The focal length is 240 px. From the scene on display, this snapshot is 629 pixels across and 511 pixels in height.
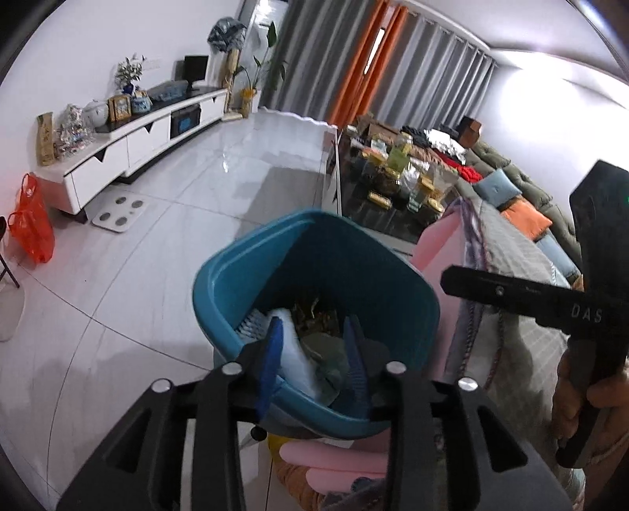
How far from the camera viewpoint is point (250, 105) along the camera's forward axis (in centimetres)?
240.3

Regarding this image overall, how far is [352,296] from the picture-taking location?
30.7 centimetres

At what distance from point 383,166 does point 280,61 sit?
9.011ft

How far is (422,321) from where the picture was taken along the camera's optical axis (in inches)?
9.08

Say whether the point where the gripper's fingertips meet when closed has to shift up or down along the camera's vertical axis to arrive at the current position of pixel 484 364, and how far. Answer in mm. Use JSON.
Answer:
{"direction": "down", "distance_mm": 31}

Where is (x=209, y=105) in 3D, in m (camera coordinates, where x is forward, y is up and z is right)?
(1.751, 1.452, -0.990)

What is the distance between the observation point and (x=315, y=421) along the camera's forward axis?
0.119 m

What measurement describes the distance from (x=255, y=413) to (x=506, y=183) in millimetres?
2410

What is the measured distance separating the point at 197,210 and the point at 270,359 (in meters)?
1.291

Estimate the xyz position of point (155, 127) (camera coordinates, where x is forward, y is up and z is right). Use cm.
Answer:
(114.9, 87.9, -105.9)

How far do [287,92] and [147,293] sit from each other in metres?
3.128

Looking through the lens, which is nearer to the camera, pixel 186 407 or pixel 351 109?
pixel 186 407

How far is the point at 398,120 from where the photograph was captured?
9.468ft

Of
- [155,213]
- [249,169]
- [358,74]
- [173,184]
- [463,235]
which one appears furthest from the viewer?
[358,74]

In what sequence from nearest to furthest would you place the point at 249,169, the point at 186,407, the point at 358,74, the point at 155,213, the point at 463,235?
the point at 186,407 < the point at 463,235 < the point at 155,213 < the point at 249,169 < the point at 358,74

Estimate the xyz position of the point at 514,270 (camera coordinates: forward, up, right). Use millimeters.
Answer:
(219, -10, 237)

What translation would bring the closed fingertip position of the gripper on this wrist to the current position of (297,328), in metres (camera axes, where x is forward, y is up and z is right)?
(0.176, -0.052, -0.025)

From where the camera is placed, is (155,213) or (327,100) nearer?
(155,213)

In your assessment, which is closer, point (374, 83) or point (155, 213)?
point (155, 213)

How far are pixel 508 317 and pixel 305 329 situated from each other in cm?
23.7

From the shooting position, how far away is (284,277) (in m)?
0.301

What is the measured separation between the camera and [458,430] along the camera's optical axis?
0.047m

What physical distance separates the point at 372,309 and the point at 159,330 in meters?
0.778

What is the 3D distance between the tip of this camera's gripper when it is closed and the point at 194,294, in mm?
92

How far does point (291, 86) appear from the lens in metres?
2.658

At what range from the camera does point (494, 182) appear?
168.1cm

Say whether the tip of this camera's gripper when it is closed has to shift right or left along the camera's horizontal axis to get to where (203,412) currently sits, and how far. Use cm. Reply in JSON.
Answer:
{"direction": "left", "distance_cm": 3.2}
